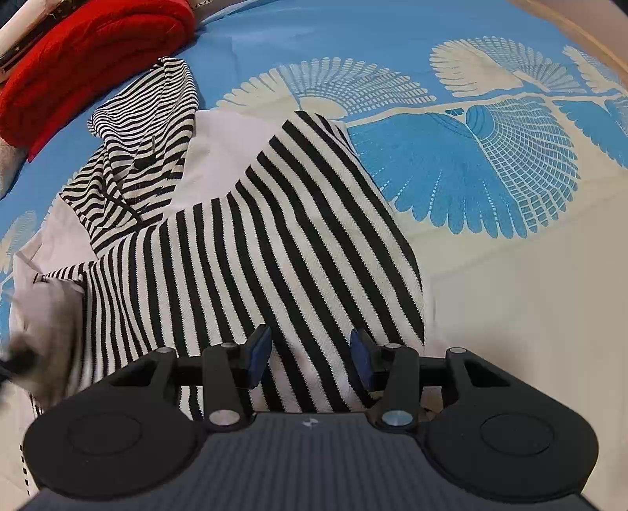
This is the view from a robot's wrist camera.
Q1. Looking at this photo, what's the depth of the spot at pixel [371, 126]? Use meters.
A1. approx. 0.249 m

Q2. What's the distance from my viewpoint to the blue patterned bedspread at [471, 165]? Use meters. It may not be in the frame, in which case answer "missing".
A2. approx. 0.212 m

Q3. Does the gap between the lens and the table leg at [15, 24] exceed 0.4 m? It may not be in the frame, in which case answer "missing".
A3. missing

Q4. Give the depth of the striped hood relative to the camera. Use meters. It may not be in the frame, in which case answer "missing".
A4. approx. 0.326 m

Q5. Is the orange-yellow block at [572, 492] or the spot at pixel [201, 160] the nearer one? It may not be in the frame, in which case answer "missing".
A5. missing

